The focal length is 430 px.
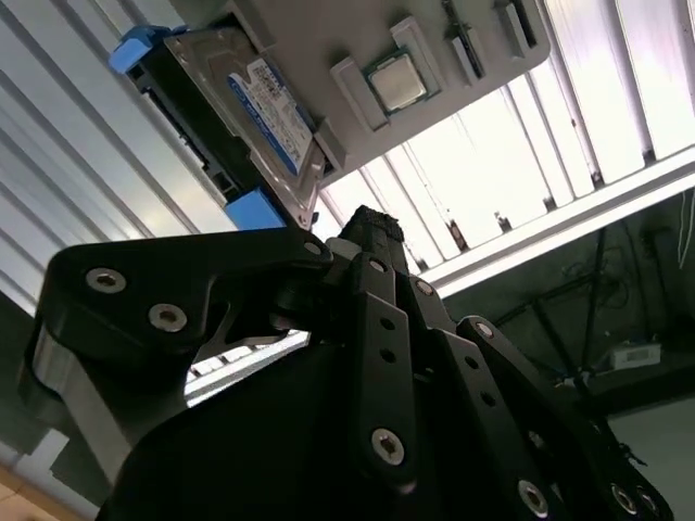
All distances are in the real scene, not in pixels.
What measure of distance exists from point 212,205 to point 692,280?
1562mm

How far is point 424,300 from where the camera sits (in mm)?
128

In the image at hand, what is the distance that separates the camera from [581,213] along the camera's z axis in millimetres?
364

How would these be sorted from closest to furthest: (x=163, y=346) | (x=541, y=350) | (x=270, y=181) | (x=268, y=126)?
(x=163, y=346) → (x=270, y=181) → (x=268, y=126) → (x=541, y=350)

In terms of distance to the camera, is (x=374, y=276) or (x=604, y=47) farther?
(x=604, y=47)

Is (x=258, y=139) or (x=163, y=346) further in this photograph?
(x=258, y=139)

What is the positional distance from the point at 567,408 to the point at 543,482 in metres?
0.039

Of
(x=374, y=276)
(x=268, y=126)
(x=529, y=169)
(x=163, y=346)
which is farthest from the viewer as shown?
(x=529, y=169)

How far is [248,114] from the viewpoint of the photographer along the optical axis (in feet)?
0.678

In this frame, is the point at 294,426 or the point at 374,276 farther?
the point at 374,276

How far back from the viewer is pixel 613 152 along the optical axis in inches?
13.23

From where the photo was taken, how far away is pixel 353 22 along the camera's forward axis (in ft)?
0.948

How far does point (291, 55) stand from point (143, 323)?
0.276 metres

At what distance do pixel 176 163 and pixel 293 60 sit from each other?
131mm

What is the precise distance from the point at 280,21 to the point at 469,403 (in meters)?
0.288

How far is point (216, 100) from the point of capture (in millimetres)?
182

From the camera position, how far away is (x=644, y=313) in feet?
4.659

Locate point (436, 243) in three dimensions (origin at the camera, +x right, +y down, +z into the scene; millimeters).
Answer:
(81, -12, 386)

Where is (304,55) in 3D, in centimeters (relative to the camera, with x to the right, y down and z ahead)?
(-2.9, -14.2, 30.1)

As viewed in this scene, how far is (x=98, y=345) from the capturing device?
70 millimetres

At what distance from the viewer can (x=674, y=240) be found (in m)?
1.278

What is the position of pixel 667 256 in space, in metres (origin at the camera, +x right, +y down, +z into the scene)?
(0.988, -0.002, 1.307)

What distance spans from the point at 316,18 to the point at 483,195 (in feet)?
0.617
